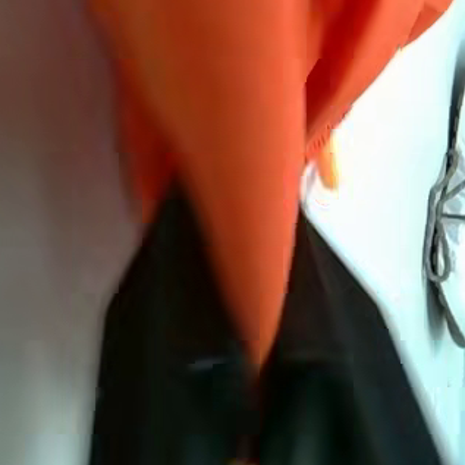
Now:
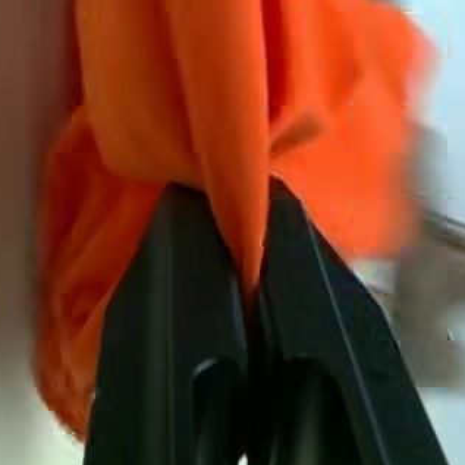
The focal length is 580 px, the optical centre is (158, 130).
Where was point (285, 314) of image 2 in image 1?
on the gripper
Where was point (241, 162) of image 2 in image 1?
moved
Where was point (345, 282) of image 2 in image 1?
on the gripper
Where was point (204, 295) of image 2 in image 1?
on the gripper
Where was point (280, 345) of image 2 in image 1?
on the gripper
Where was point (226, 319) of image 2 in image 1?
on the gripper
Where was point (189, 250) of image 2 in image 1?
on the gripper
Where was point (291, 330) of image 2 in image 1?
on the gripper
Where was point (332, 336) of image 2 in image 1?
on the gripper
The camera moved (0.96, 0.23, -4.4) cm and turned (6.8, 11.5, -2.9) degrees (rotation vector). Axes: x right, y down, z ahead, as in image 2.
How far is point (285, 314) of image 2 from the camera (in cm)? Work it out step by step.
Match in image 1: it moves with the camera, so can't triangulate
Estimated depth ≈ 6.4 cm
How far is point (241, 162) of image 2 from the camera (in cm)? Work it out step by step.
Match in image 1: it moved, so can't triangulate
Estimated depth ≈ 7.2 cm
